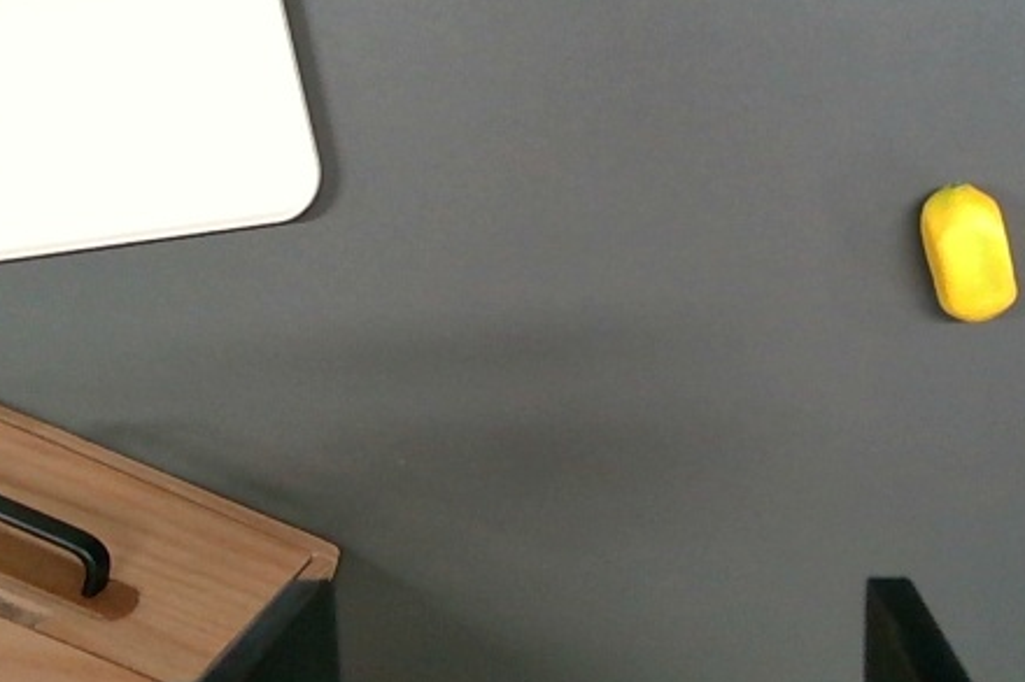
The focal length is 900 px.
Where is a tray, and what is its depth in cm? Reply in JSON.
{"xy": [78, 77], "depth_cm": 57.8}
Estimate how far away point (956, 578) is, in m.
0.602
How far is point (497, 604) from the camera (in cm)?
64.4
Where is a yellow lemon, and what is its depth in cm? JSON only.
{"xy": [967, 250], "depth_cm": 50.1}
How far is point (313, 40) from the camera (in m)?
0.556
